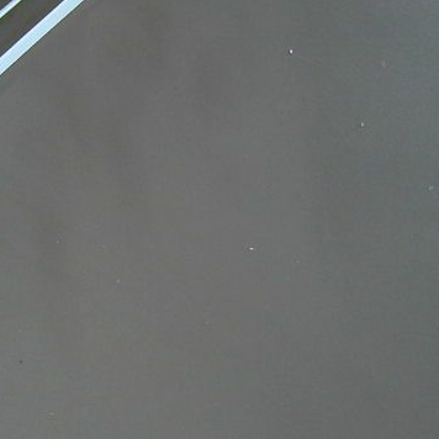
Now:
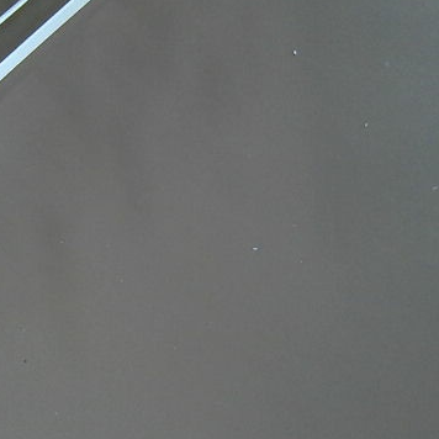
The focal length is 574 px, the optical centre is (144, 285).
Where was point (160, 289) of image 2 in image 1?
[156, 289]
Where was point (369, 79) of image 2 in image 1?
[365, 78]
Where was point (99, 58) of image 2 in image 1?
[94, 57]
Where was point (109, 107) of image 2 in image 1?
[104, 107]
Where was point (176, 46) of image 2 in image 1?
[172, 44]
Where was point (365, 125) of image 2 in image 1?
[361, 124]
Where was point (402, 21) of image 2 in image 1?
[398, 20]
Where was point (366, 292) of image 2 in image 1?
[363, 292]
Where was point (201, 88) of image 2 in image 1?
[197, 87]
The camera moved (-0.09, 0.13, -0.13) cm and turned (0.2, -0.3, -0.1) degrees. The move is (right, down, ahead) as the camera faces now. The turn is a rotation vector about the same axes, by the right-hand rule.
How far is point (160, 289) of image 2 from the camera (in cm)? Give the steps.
In image 1: (156, 289)
Lens distortion: small
With the camera's turn undone = (156, 289) rotated by (-0.2, 0.3, 0.1) degrees = (159, 291)
Parallax in y = 291 - 289 = 2 px, too small to triangulate
Depth by eye ≈ 36.7 cm
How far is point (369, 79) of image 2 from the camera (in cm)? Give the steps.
In image 1: (365, 78)
Lens distortion: small
With the camera's turn undone = (365, 78) rotated by (-0.2, 0.3, 0.1) degrees = (369, 80)
Parallax in y = 80 - 79 = 1 px, too small to triangulate
Depth by eye ≈ 37.2 cm
